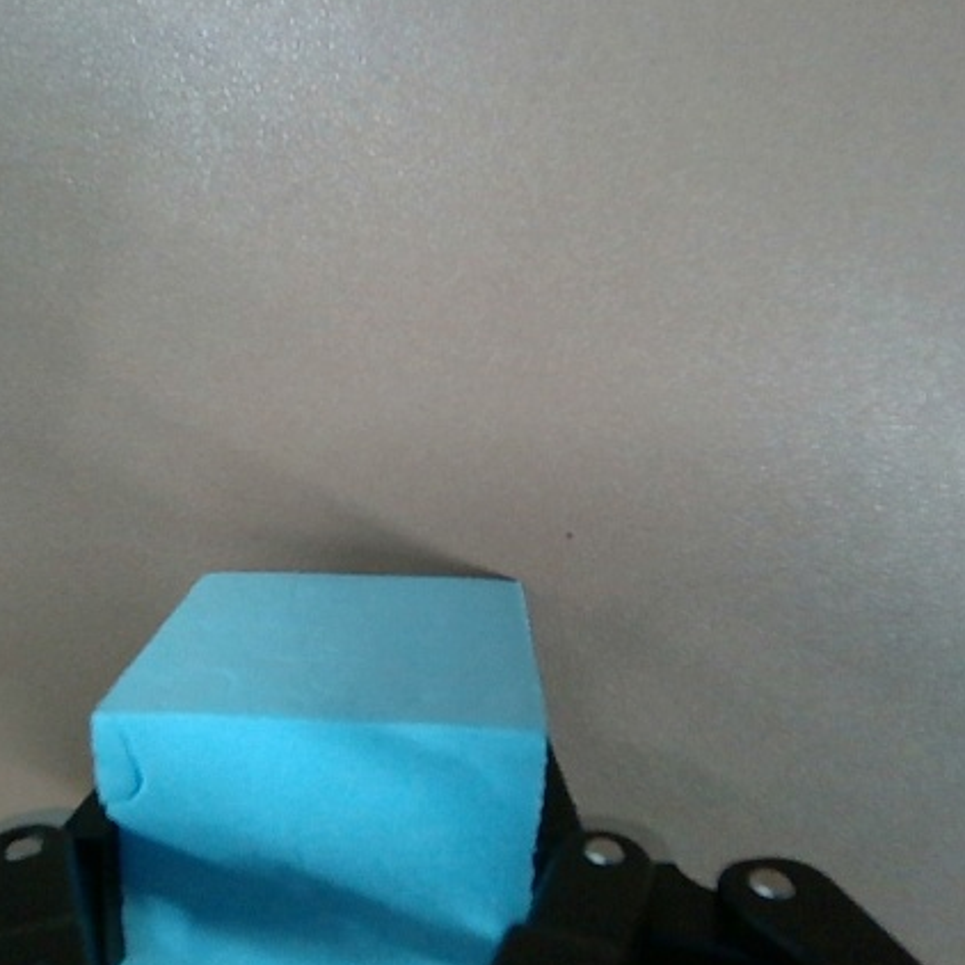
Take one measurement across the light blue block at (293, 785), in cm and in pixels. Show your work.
True span ≈ 6.0 cm
Opposite edges: (99, 785), (543, 785)
Apparent span = 543 − 99 = 444 px
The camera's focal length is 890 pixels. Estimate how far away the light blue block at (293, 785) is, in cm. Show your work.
Distance = focal length × true span ÷ apparent span = 890 × 6.0 ÷ 444 = 12.0 cm
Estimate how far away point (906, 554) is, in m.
0.164
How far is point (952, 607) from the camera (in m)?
0.166
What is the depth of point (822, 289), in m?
0.157
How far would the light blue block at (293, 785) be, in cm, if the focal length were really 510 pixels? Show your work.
Distance = focal length × true span ÷ apparent span = 510 × 6.0 ÷ 444 = 6.9 cm
